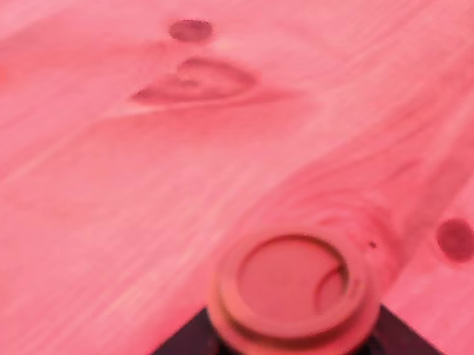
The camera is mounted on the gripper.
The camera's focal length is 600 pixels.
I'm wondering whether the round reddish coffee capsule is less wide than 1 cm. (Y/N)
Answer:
N
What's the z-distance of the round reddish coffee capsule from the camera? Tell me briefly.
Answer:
Around 9.9 cm.
